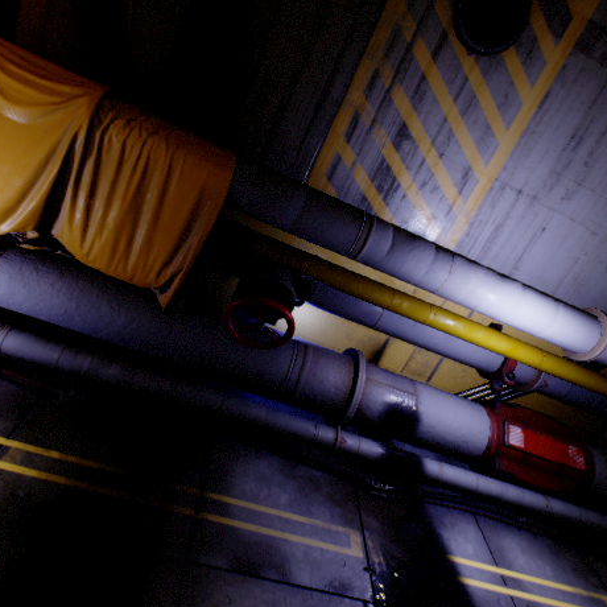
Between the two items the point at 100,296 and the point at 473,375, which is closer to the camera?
the point at 100,296

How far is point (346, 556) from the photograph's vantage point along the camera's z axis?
3.68 m

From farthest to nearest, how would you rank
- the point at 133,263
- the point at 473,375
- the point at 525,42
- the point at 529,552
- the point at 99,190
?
1. the point at 473,375
2. the point at 529,552
3. the point at 525,42
4. the point at 133,263
5. the point at 99,190

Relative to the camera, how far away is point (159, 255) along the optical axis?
4.00 m

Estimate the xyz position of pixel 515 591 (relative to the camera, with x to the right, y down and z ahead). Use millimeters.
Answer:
(2006, 2702, 4100)

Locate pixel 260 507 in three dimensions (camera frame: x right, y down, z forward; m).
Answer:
(-0.35, 1.72, 3.74)

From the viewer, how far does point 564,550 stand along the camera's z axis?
16.1 feet

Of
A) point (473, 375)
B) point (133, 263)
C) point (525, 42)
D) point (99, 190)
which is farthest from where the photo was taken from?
point (473, 375)

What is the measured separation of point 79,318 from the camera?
4166 mm

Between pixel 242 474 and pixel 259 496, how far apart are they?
26 cm

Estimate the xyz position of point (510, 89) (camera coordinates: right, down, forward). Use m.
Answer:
(2.35, -2.44, 4.53)

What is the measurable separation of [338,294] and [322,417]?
1516mm

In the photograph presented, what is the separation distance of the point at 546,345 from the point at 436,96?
3871 mm

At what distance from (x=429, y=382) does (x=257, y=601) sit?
155 inches

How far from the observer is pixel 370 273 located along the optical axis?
545 cm

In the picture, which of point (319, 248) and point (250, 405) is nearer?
point (250, 405)

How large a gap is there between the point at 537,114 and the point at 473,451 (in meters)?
4.06

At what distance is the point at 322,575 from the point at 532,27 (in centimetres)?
566

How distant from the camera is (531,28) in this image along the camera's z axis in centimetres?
426

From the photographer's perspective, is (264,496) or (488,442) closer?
(264,496)

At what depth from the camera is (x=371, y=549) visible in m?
3.84

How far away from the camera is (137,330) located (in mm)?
4257

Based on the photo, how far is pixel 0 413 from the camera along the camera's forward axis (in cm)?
349
